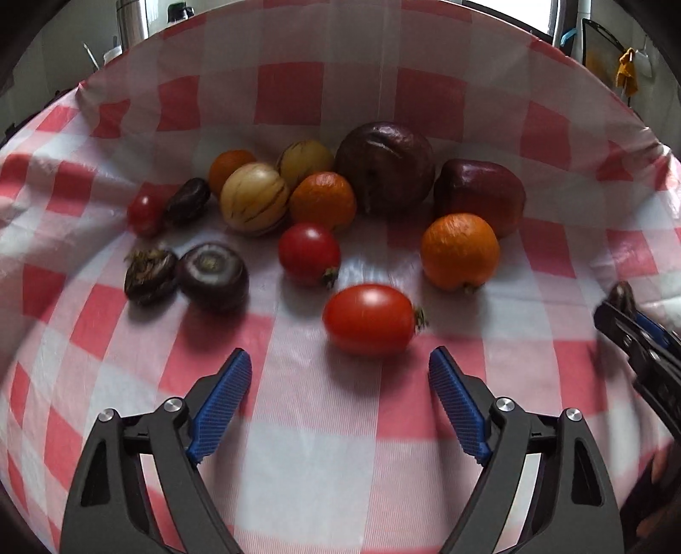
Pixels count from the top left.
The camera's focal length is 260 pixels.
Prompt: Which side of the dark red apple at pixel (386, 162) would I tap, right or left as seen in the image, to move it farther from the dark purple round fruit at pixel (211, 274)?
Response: left

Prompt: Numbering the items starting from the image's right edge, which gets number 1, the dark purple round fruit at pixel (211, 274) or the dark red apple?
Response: the dark red apple

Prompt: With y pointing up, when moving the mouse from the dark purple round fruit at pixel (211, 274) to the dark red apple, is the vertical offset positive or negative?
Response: positive

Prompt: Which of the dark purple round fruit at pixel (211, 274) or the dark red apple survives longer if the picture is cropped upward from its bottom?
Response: the dark red apple

